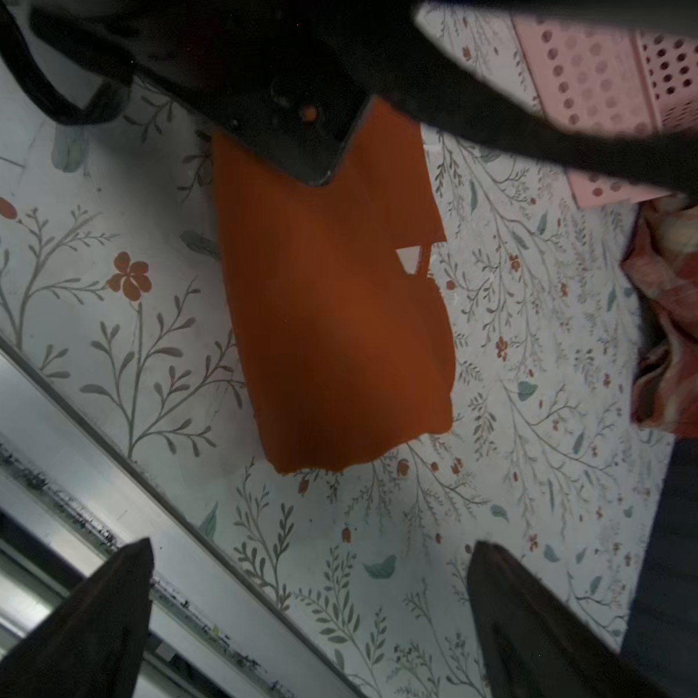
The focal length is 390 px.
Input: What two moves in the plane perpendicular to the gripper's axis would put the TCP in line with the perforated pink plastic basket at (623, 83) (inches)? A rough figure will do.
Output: 10 inches right; 5 inches up.
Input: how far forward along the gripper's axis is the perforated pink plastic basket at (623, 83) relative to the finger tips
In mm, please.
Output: Roughly 341 millimeters.
